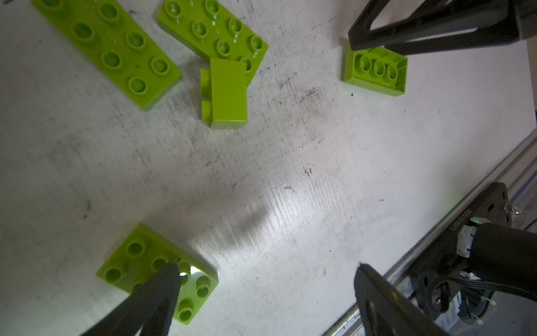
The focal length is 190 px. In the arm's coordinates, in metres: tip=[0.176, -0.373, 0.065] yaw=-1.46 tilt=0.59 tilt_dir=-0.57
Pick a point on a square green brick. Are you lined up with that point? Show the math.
Square green brick: pixel (375, 67)
Spot straight below the gripper: (241, 238)
Gap right in the image ≈ 0.117 m
Gap up in the image ≈ 0.131 m
Image right, in the arm's axes = (cos(yaw), sin(yaw)) = (cos(-1.46), sin(-1.46)) = (0.111, -0.994)
Image up, in the arm's axes = (-sin(yaw), cos(yaw)) = (0.994, 0.111)
Move = gap right * image right + gap up * image up = 0.117 * (0.111, -0.994) + 0.131 * (0.994, 0.111) = (0.143, -0.102) m
New position = tip + move = (0.176, -0.373) + (0.143, -0.102) = (0.319, -0.475) m
Distance to move = sqrt(0.143^2 + (-0.102)^2) = 0.176 m
Lined up (within 0.02 m)? 0.176 >= 0.02, so no
